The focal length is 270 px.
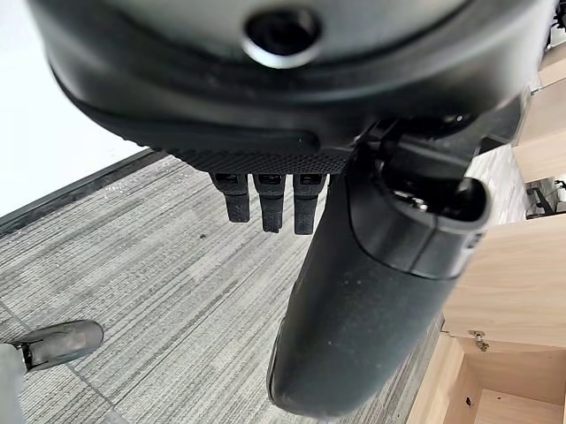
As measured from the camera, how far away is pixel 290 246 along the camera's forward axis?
2.638ft

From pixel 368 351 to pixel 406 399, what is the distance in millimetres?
1181

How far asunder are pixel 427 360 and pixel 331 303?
1261 mm

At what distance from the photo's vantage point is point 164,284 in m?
0.578

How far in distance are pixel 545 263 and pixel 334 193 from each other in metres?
1.133

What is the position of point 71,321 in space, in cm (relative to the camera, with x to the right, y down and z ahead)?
(-40.3, 17.9, 48.0)

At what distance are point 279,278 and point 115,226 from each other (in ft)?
1.354

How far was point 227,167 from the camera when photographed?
0.309 feet

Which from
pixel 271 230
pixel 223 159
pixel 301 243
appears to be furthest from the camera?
pixel 301 243

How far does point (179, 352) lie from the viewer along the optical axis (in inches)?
22.54

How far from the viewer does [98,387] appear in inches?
19.22

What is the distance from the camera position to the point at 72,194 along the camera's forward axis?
50.3cm

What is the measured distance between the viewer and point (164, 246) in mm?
590

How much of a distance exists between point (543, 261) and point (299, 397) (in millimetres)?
1117

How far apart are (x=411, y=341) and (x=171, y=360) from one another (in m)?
0.631

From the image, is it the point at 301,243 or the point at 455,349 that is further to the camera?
the point at 455,349

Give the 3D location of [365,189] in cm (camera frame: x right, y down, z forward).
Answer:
(1.4, -0.6, 5.4)

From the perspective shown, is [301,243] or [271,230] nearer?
[271,230]

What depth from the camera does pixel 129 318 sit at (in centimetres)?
53.2

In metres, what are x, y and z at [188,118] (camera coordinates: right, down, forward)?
(-0.020, -0.020, 0.051)

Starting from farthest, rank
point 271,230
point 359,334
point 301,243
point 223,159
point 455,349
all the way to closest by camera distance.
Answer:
1. point 455,349
2. point 301,243
3. point 271,230
4. point 223,159
5. point 359,334

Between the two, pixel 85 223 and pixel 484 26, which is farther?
pixel 85 223

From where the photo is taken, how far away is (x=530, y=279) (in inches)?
35.32
